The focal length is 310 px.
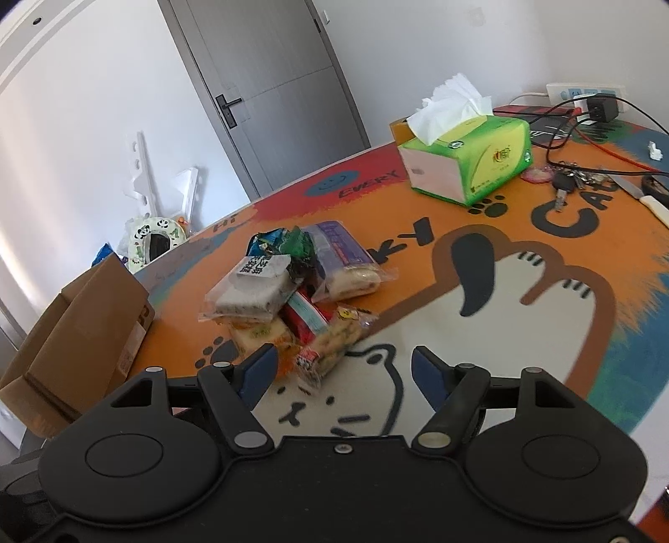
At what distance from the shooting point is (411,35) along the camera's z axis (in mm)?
846

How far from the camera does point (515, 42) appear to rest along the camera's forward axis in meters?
0.498

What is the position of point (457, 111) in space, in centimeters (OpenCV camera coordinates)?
(12.2, -17.6, 28.6)

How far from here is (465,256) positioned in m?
0.229

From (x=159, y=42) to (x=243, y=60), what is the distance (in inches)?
22.48

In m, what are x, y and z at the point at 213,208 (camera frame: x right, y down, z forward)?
(-0.813, -0.426, 1.821)

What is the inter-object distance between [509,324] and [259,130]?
6.156ft

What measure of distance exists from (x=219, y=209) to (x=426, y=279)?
73.45 inches

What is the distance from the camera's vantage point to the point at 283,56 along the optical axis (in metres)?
1.514

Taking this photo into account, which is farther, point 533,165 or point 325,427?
point 533,165

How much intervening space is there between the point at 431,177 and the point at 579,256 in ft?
0.562

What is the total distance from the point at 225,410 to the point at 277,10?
210.7cm

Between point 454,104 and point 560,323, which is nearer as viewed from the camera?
point 560,323

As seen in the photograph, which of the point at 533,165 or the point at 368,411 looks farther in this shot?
the point at 533,165

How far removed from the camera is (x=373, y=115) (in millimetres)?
1599

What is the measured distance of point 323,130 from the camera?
5.933 feet

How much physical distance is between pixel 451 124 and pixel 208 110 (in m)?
1.751

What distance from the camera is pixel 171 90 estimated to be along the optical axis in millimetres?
1403

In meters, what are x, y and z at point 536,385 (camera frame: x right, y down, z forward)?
(0.058, 0.033, 0.076)

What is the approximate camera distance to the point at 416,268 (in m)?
0.240

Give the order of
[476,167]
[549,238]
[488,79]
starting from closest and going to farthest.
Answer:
[549,238], [476,167], [488,79]

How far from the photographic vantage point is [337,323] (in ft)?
0.638

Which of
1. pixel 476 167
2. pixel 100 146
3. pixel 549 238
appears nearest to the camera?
pixel 549 238
